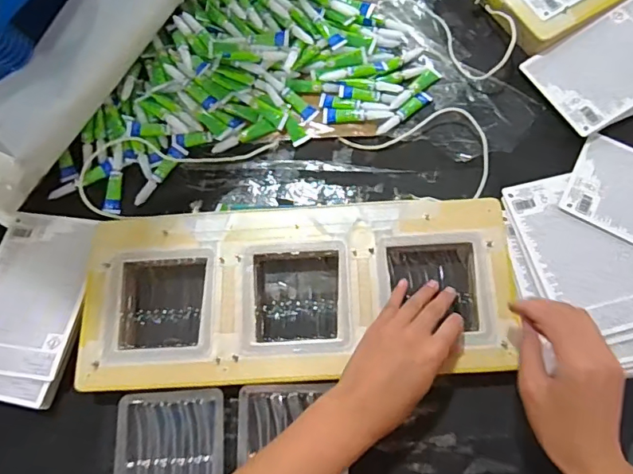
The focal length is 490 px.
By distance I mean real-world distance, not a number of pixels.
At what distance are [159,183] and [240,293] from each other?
0.584ft

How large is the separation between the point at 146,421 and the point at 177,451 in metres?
0.04

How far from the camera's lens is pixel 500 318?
47.0 centimetres

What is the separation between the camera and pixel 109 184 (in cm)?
57.5

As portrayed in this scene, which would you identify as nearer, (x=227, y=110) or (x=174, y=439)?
(x=174, y=439)

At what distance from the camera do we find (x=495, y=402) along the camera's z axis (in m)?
0.48

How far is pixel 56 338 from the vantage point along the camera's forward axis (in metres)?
0.53

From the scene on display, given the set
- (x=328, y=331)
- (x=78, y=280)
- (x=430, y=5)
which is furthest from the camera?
(x=430, y=5)

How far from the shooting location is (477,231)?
487 mm

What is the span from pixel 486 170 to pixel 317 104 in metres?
0.21

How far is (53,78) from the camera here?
0.54 metres

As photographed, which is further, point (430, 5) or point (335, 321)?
point (430, 5)

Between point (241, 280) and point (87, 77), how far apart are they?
0.29 meters

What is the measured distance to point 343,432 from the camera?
1.281ft

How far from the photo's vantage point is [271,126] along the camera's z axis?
576 millimetres

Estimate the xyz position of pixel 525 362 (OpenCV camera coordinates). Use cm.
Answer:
(16.3, 9.5, 38.2)

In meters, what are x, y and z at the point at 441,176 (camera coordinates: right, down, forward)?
(0.145, -0.071, 0.549)

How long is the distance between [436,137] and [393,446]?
0.33 metres

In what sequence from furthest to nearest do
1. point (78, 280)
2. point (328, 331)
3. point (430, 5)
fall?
1. point (430, 5)
2. point (78, 280)
3. point (328, 331)

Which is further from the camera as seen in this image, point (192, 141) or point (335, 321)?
point (192, 141)

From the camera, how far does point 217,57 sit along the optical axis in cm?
57.0

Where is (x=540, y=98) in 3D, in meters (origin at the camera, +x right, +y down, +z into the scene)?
(0.266, -0.165, 0.549)

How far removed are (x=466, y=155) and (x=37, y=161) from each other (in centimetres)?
47.2
